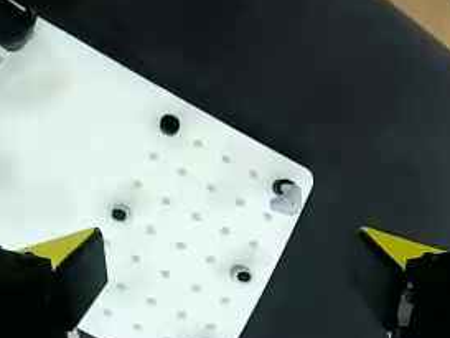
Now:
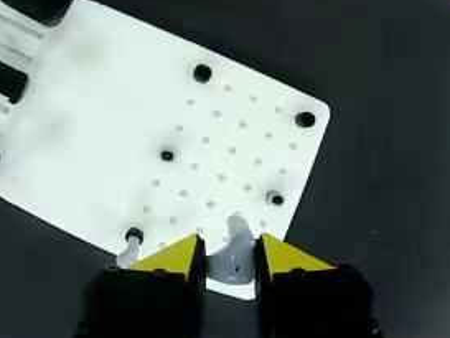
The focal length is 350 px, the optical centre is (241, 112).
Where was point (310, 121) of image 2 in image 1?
[289, 189]
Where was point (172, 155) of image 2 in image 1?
[125, 214]
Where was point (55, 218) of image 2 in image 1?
out of view
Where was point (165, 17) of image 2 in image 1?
[136, 57]
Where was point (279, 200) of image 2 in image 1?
[245, 277]
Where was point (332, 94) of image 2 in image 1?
[315, 161]
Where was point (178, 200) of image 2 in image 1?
[129, 265]
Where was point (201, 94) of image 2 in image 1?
[166, 148]
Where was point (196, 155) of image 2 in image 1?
[154, 217]
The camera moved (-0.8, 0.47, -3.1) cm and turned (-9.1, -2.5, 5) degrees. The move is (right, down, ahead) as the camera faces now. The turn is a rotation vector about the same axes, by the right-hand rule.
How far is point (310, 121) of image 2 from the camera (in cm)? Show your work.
Same point in image 1: (289, 189)
Lens distortion: small
With the camera's turn undone = (289, 189) rotated by (9.1, 2.5, -5) degrees = (308, 128)
Parallax in y = 128 - 121 = 7 px, too small to triangulate
Depth ≈ 24.2 cm
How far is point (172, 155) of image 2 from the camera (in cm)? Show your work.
Same point in image 1: (125, 214)
Lens distortion: too large to triangulate
Depth ≈ 22.0 cm
